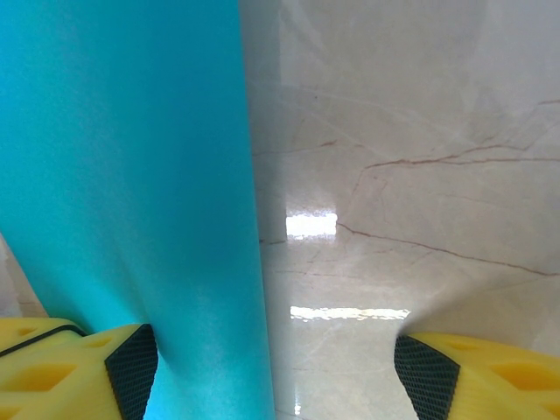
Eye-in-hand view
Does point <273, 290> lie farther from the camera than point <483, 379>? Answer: Yes.
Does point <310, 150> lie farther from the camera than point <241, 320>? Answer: No.
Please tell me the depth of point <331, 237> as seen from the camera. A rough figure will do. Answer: 0.08 m.
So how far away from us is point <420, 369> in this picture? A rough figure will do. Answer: 0.08 m.
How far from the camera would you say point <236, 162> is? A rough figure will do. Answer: 0.07 m.
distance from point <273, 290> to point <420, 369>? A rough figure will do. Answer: 0.04 m.
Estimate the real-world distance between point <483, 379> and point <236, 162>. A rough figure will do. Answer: 0.06 m.
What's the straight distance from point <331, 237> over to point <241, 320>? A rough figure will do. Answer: 0.03 m.
